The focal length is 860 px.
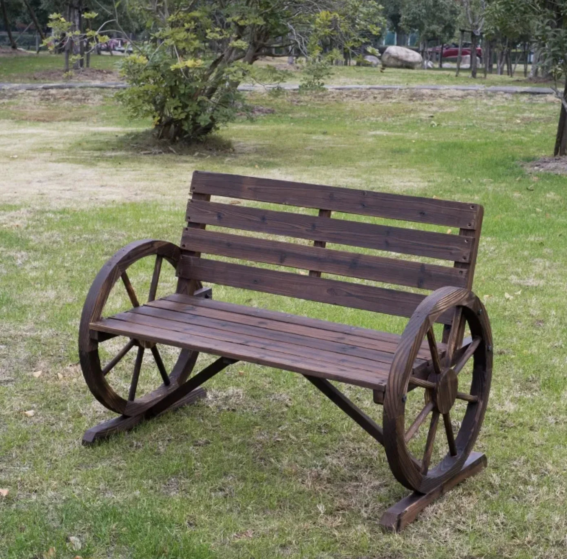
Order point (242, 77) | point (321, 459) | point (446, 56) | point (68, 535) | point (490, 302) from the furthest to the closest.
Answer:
point (446, 56) → point (242, 77) → point (490, 302) → point (321, 459) → point (68, 535)

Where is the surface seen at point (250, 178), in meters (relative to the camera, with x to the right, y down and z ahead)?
(-0.16, -0.50, 4.29)

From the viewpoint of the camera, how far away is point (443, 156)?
14.2m

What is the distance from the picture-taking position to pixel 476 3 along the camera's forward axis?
40844 millimetres

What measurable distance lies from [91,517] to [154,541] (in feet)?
1.04

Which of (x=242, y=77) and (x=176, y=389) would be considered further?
(x=242, y=77)

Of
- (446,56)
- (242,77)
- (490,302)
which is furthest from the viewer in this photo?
(446,56)

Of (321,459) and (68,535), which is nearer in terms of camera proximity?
(68,535)

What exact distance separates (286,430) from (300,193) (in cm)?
116

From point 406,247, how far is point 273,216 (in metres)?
0.75

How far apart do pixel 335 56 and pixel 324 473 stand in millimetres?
10168

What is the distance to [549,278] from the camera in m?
6.82

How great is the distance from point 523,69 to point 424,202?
49848mm

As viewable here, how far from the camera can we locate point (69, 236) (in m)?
7.92

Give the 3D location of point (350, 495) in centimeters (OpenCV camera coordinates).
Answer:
(28, 90, 356)

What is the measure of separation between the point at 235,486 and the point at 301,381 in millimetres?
1280

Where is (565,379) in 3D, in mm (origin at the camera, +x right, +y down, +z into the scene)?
(1584, 560, 4820)

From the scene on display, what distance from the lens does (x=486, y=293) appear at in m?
6.36

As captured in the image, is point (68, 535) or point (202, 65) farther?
point (202, 65)

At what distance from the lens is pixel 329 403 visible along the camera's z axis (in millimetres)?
4527

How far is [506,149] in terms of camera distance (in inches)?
583

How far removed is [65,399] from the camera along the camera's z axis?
4.48m

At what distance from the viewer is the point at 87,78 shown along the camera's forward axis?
28.3m
